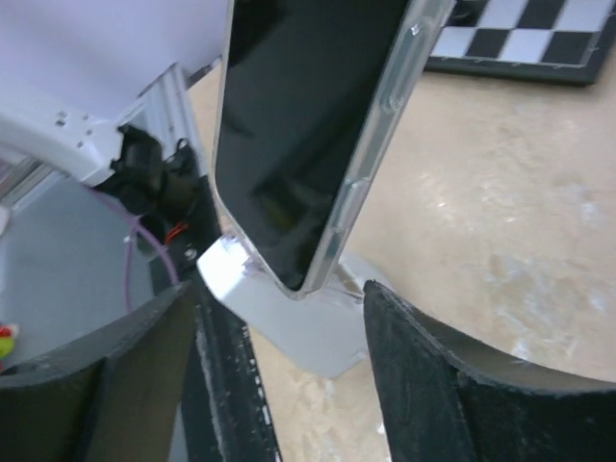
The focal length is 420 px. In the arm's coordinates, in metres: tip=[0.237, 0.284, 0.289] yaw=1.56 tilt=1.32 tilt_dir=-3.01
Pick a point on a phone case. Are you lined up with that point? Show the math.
Phone case: pixel (349, 199)
Spot straight below the gripper: (433, 391)
Gap right in the image ≈ 0.040 m (as if seen from straight overhead; perspective puts the point's pixel left of the landing spot)
Gap up in the image ≈ 0.019 m
Image right, in the arm's axes = (cos(yaw), sin(yaw)) = (cos(1.56), sin(1.56)) = (0.011, 1.000)
Image up, in the arm's axes = (-sin(yaw), cos(yaw)) = (-1.000, 0.011)
Move = gap right × image right + gap up × image up = 0.040 × (0.011, 1.000) + 0.019 × (-1.000, 0.011) = (-0.019, 0.040) m
Target = tip + move = (0.237, 0.284) + (-0.019, 0.040) = (0.218, 0.324) m
Length of the move = √((-0.019)² + 0.040²) = 0.044 m
Lined up (within 0.02 m)? 0.044 ≥ 0.02, so no
